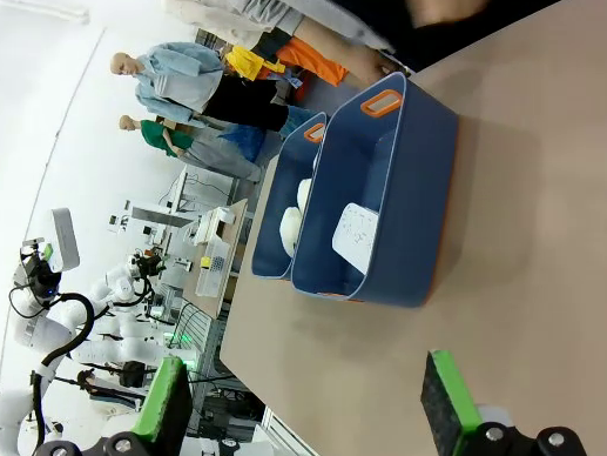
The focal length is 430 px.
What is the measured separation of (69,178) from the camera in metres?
4.101

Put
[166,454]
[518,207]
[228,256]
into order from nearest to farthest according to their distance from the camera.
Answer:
[166,454] < [518,207] < [228,256]

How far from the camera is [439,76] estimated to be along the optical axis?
569 mm

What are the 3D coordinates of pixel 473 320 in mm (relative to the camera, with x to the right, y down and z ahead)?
(170, 90, 396)

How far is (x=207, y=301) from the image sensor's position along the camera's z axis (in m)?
2.325

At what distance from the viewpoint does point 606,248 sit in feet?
0.933

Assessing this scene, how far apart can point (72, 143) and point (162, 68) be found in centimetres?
222.5

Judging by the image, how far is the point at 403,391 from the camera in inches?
17.74

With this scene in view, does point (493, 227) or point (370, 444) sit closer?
point (493, 227)

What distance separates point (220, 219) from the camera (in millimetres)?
2560

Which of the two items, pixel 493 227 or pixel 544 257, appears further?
pixel 493 227

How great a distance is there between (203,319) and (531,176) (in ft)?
7.396

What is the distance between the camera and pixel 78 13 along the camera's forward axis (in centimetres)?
394.5

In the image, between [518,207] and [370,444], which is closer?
[518,207]

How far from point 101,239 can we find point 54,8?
2.746 meters

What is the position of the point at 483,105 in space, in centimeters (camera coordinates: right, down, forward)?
(21.7, -15.0, 47.2)

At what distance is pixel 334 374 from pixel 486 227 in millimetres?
309

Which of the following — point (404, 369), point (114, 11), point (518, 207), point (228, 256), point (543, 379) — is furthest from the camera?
point (114, 11)

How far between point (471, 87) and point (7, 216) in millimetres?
4659

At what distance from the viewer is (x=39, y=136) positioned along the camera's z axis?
3914 mm

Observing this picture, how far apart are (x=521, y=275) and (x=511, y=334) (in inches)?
2.17

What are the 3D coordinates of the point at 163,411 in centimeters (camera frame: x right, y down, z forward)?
(-3.9, 5.2, 10.8)

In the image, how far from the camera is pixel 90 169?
421.6 cm
